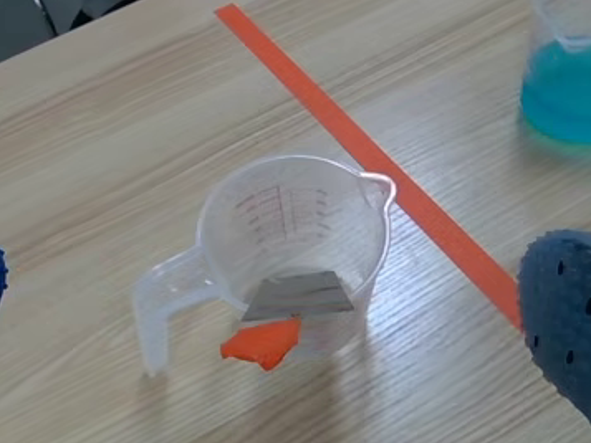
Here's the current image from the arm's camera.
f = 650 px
Estimate, in the real 3D scene, the distance from the spot at pixel column 85, row 405 to the spot at pixel column 466, row 182. Give it in inches. Round it. Format: JSON
Answer:
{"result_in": 11}
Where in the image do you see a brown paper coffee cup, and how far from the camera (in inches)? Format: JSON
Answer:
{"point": null, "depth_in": null}
Can you see the cup? Format: JSON
Answer:
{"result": true}
